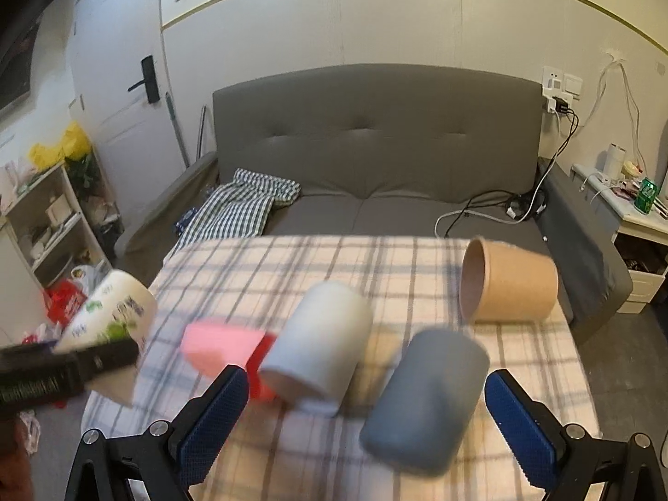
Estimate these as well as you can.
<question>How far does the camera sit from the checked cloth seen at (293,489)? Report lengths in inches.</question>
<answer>7.0 inches</answer>
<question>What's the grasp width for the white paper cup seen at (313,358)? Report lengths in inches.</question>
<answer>2.6 inches</answer>
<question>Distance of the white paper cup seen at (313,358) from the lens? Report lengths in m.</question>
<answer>0.195 meters</answer>
